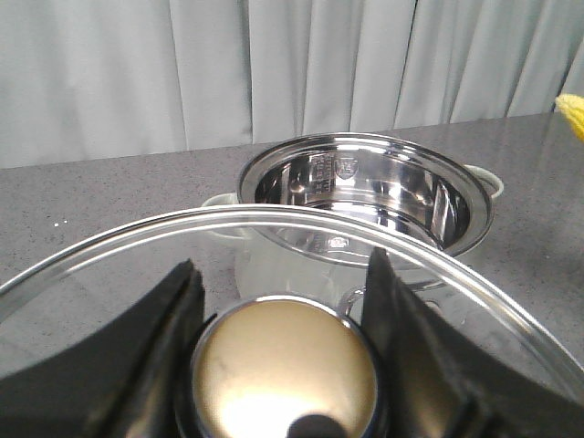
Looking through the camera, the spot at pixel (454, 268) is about 18 cm away.
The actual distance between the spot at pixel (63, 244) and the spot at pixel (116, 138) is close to 24 cm.
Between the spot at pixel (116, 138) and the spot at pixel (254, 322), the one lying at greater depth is the spot at pixel (116, 138).
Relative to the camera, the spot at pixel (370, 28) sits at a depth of 75 cm.
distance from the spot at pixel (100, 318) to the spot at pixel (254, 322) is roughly 41 cm
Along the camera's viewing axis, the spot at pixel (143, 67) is 68 cm out.
